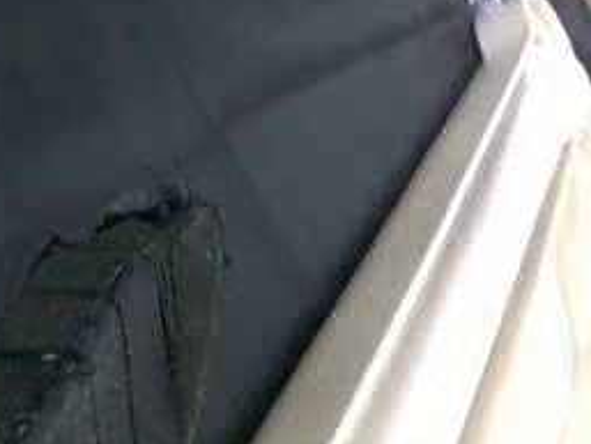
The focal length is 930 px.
Tell me if the point at (x=72, y=157) is farther away than the point at (x=523, y=228).
Answer: No.
Estimate, in the real 3D scene, the distance from the point at (x=523, y=228) to the point at (x=10, y=152).
Answer: It's about 7.7 inches.
Is the point at (x=150, y=125) further back in the scene than the point at (x=10, y=152)?
Answer: Yes.
Relative to the camera, is the point at (x=352, y=343) farther off than the point at (x=127, y=311)?
Answer: Yes.
Distance between the point at (x=150, y=125) and the point at (x=352, y=343) please
Answer: Around 3.1 inches, point to point.
Please give distance of the point at (x=127, y=311) from the point at (x=72, y=157).
Answer: Roughly 5.9 inches in a straight line.
What distance separates the point at (x=258, y=215) from the camera?
Answer: About 10.6 inches from the camera.
